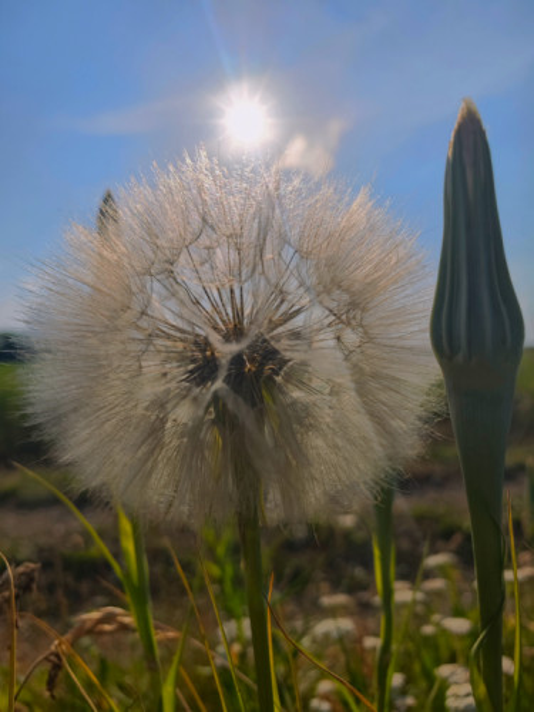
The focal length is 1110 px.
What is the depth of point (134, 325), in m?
0.266
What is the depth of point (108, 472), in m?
0.260
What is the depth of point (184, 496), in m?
0.250
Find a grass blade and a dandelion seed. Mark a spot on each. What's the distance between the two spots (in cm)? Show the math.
Grass blade: pixel (138, 584), depth ≈ 28.2 cm
Dandelion seed: pixel (231, 346), depth ≈ 25.4 cm
Difference in the image plane ≈ 6.5 cm
Depth difference = 28.2 − 25.4 = 2.8 cm
Total distance = √(difference in the image plane² + depth difference²) = √(6.5² + 2.8²) = 7.1 cm
